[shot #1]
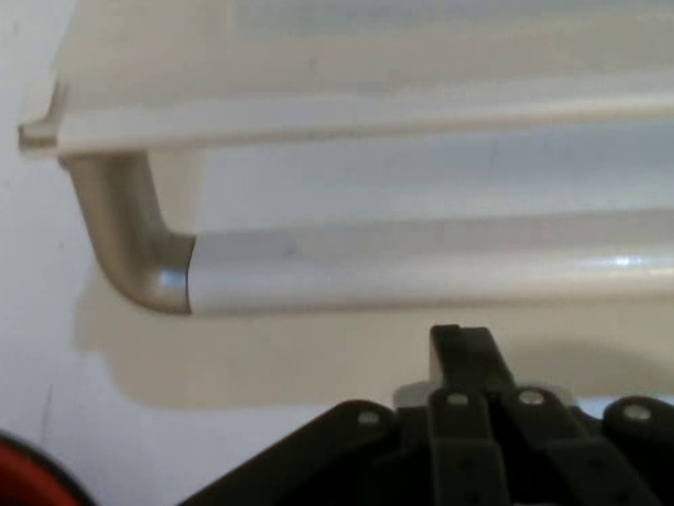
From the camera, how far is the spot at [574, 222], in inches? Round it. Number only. 8
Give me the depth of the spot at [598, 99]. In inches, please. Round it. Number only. 6
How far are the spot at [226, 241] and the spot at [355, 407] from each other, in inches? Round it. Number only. 3
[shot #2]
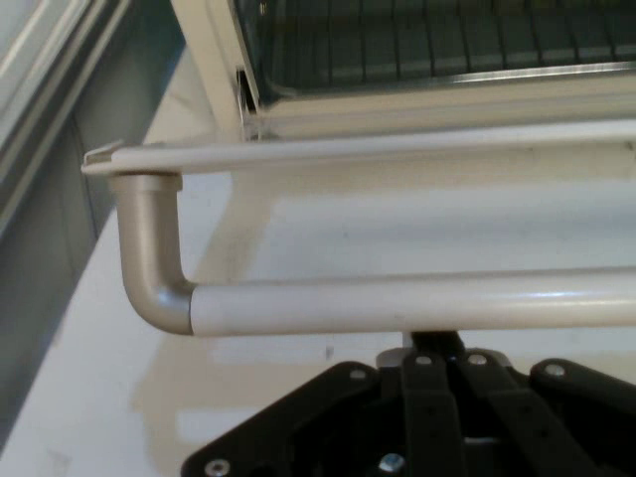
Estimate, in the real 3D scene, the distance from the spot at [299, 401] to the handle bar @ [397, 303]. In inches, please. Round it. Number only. 2
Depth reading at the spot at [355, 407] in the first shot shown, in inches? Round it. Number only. 5
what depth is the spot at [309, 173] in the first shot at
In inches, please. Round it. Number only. 13
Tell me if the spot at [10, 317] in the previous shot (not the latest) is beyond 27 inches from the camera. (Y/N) N
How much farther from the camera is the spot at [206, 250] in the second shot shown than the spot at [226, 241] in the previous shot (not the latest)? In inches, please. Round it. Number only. 9
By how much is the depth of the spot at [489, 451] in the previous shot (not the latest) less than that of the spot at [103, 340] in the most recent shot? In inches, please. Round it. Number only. 11
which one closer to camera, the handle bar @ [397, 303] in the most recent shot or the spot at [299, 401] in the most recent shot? spot at [299, 401] in the most recent shot
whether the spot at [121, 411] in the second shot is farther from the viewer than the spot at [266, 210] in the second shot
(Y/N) N
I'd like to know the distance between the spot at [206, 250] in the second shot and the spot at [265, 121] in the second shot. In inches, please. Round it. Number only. 4
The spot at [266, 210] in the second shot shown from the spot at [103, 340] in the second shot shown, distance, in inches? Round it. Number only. 6
